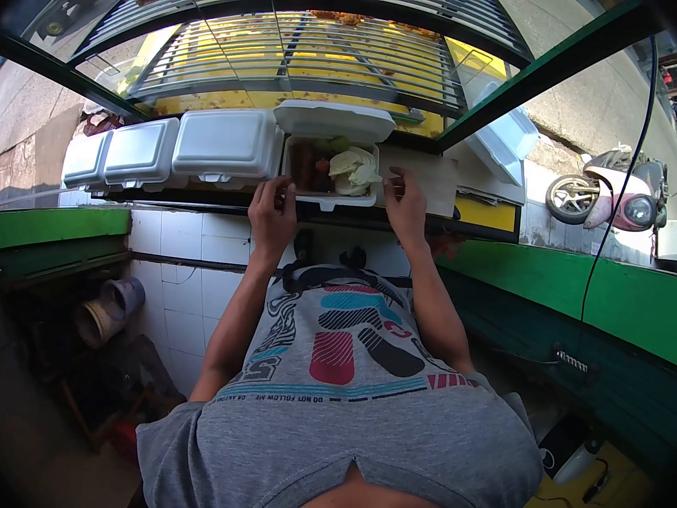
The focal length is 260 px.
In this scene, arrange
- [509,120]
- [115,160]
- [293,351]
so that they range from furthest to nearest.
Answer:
[509,120], [115,160], [293,351]

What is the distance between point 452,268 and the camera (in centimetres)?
110.3

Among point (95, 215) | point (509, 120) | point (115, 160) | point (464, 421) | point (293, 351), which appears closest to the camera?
point (464, 421)

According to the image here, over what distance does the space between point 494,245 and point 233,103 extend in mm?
919

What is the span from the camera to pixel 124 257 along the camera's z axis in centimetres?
121.5

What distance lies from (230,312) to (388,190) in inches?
13.19

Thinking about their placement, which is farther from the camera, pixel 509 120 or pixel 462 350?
pixel 509 120

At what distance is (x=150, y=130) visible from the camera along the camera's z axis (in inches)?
13.41

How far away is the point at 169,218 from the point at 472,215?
1.467 metres

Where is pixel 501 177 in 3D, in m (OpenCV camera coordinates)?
(0.381, -0.176, 0.502)

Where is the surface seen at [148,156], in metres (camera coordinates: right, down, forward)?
(-0.332, -0.171, 0.342)

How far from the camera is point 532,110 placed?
1.325m

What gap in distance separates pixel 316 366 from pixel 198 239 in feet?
4.332

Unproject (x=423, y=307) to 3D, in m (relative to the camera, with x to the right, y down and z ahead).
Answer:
(0.139, 0.088, 0.404)

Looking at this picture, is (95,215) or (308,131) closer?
(308,131)

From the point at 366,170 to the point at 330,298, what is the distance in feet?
0.785

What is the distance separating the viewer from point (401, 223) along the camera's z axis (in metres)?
0.423

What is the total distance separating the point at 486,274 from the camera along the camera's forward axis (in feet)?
2.710

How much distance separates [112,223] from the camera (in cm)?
99.9

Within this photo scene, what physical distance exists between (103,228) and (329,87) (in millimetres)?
1321

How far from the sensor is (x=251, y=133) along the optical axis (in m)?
0.361

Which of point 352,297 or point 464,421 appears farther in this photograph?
point 352,297

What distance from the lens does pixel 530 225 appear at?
4.736 feet
